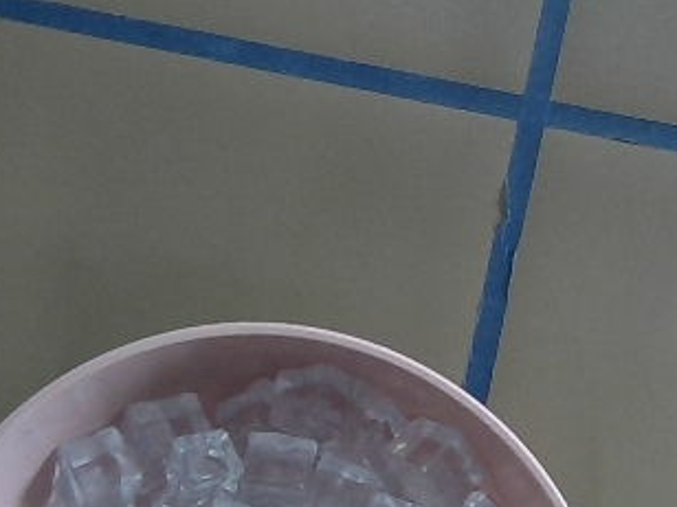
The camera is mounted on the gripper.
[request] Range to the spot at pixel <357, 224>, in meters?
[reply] Its depth is about 0.386 m.
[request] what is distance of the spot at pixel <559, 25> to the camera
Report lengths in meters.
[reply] 0.384 m, roughly.
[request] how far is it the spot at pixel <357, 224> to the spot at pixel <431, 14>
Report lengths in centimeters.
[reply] That's roughly 8.6 cm.
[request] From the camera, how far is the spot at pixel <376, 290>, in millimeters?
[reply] It's roughly 383 mm from the lens.
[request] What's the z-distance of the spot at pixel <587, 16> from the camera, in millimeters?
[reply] Roughly 384 mm.
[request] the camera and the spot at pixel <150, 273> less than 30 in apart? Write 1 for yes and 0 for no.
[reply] 1
